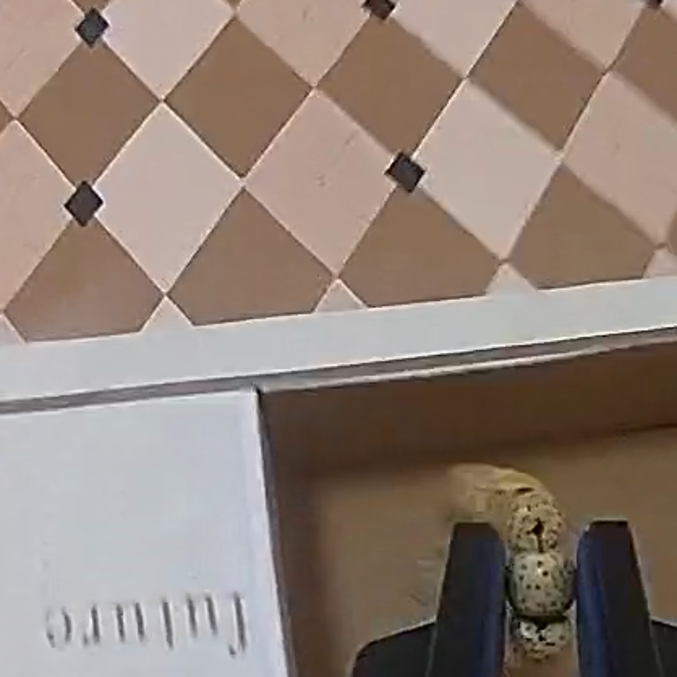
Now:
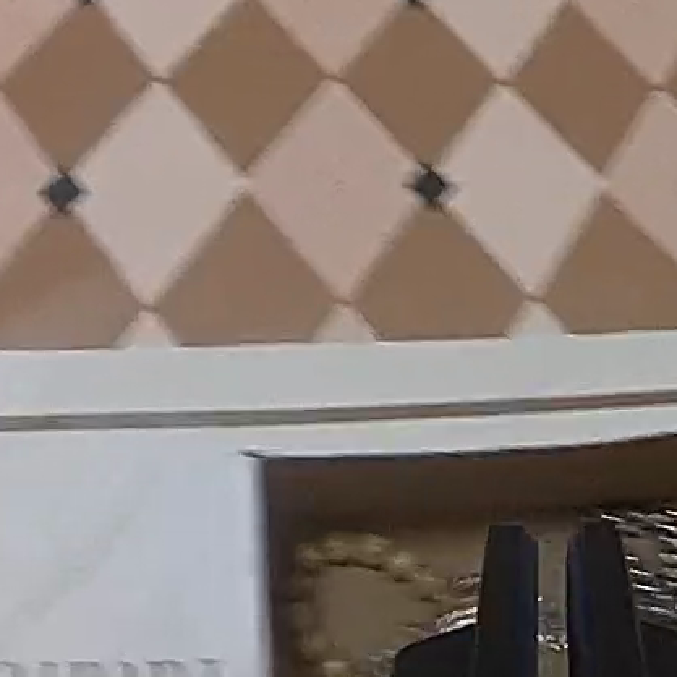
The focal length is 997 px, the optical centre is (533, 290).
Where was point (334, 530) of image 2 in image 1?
[338, 473]
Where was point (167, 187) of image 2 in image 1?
[175, 192]
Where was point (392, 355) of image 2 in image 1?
[381, 319]
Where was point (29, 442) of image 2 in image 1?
[68, 419]
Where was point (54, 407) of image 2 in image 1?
[88, 387]
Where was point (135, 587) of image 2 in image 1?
[167, 535]
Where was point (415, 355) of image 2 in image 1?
[401, 317]
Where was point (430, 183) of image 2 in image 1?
[407, 171]
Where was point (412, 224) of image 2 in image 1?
[393, 206]
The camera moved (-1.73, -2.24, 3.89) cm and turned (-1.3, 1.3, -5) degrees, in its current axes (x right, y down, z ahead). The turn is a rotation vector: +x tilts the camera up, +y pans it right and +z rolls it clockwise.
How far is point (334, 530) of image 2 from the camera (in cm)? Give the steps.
Match in image 1: (338, 473)
Lens distortion: too large to triangulate
Depth ≈ 26.5 cm
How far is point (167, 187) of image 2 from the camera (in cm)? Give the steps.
Match in image 1: (175, 192)
Lens distortion: too large to triangulate
Depth ≈ 30.1 cm
